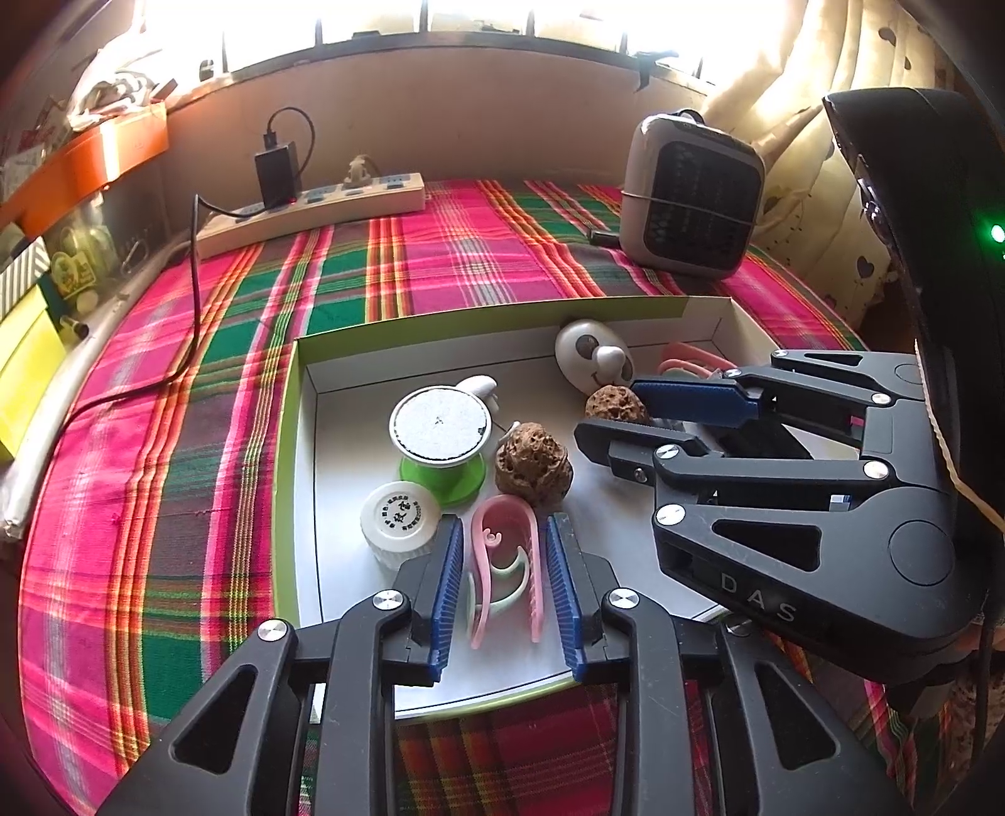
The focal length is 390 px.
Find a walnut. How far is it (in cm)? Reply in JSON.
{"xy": [616, 403], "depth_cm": 15.0}
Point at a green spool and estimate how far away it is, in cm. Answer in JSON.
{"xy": [440, 440], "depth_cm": 12.2}
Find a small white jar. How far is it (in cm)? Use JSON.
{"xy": [399, 521], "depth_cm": 11.6}
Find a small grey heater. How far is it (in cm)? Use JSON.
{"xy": [691, 201], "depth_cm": 23.1}
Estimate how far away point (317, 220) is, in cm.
31.0
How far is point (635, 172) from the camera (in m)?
0.23
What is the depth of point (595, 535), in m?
0.14
